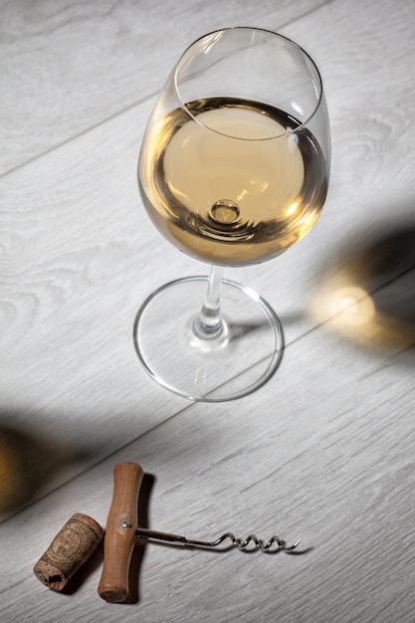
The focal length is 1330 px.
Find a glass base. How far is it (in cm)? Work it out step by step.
Location: (213, 355)
Opposite edges: (133, 329), (281, 353)
Size in the image = √((281 − 133)² + (353 − 329)²) = 150 px
Real size ≈ 8.4 cm
Depth = focal length × real size ÷ size in the image = 1330 × 8.4 ÷ 150 = 74.5 cm
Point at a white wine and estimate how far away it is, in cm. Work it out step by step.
Location: (232, 180)
Opposite edges: (140, 164), (325, 194)
Size in the image = √((325 − 140)² + (194 − 164)²) = 187 px
Real size ≈ 9.1 cm
Depth = focal length × real size ÷ size in the image = 1330 × 9.1 ÷ 187 = 64.7 cm
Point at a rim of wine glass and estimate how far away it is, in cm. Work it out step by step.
Location: (258, 30)
Opposite edges: (176, 64), (323, 92)
Size in the image = √((323 − 176)² + (92 − 64)²) = 150 px
Real size ≈ 7.2 cm
Depth = focal length × real size ÷ size in the image = 1330 × 7.2 ÷ 150 = 63.8 cm
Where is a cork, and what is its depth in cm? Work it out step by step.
Location: (68, 551)
Opposite edges: (43, 583), (93, 519)
Size in the image = √((93 − 43)² + (583 − 519)²) = 81 px
Real size ≈ 4.0 cm
Depth = focal length × real size ÷ size in the image = 1330 × 4.0 ÷ 81 = 65.7 cm
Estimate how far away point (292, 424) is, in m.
0.719
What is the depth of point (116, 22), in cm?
84.7
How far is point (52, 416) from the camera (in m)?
0.712
